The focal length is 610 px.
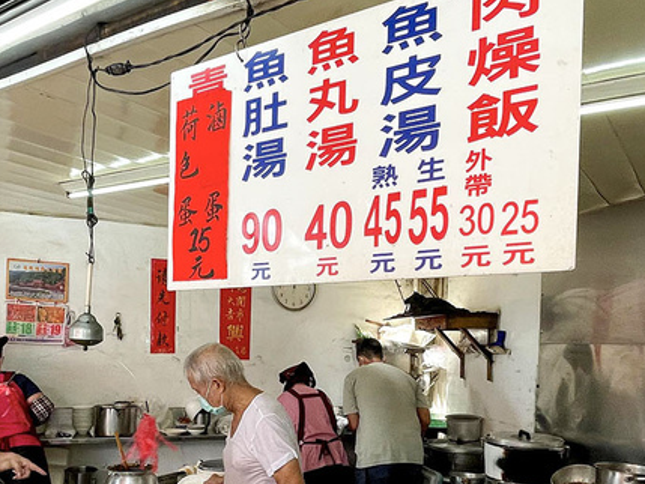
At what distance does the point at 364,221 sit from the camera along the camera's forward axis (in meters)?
1.73

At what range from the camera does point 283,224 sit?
1.89m

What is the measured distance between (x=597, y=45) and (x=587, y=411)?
159 inches

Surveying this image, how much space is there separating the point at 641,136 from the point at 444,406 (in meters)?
4.28

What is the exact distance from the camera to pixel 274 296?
857cm

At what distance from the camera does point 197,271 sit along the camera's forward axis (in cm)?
207

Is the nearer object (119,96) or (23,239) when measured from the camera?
(119,96)

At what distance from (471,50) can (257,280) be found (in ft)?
2.78

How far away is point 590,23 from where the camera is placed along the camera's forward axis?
298 centimetres

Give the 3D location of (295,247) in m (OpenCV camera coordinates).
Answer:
(-0.08, 0.03, 1.85)

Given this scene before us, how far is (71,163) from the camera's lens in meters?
5.32

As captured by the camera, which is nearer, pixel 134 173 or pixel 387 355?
pixel 134 173

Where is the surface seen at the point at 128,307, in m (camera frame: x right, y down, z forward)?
(-2.44, 0.88, 7.56)

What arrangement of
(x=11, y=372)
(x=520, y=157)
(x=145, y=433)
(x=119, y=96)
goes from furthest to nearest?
(x=11, y=372) → (x=145, y=433) → (x=119, y=96) → (x=520, y=157)

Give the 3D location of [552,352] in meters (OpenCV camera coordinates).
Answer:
(2.47, 1.25, 6.56)

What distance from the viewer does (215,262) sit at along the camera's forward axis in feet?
6.66

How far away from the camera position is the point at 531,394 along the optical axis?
6691 mm

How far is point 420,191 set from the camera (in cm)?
166

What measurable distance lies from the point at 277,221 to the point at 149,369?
20.6 ft

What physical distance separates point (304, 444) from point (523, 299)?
130 inches

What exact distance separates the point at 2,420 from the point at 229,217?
489 centimetres

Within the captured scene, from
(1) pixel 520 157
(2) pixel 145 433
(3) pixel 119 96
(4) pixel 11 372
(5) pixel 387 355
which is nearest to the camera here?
(1) pixel 520 157

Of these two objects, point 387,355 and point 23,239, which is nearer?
point 23,239
